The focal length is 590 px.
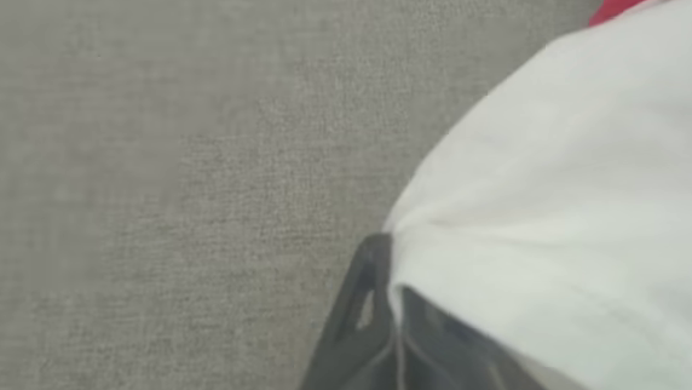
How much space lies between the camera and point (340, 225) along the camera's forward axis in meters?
0.157

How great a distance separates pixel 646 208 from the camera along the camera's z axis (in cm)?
9.9

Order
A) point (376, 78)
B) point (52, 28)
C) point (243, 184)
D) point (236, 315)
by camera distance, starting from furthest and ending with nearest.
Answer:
point (52, 28), point (376, 78), point (243, 184), point (236, 315)

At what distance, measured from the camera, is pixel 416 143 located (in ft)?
0.562

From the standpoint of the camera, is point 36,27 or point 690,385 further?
point 36,27

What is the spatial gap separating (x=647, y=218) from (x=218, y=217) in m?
0.106

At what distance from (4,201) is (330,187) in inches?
3.46

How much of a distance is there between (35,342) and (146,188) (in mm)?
47

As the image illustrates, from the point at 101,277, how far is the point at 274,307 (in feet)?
0.145

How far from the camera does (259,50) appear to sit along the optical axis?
0.649 ft

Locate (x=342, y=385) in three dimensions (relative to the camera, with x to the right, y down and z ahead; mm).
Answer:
(0, 23, 73)

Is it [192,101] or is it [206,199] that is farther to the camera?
[192,101]

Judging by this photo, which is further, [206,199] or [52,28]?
[52,28]

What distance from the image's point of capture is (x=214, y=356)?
14.1cm

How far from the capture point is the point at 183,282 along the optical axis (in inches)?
5.96

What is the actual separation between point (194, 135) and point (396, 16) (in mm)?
80

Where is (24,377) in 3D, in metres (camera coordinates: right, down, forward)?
(-0.073, 0.042, 0.141)

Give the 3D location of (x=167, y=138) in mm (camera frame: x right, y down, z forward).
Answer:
(-51, -16, 178)

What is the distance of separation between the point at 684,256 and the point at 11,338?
0.147m

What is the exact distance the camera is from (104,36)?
20.7cm

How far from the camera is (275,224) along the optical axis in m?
0.159

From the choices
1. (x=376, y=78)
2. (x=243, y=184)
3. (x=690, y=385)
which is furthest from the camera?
(x=376, y=78)

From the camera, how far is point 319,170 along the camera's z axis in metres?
0.168
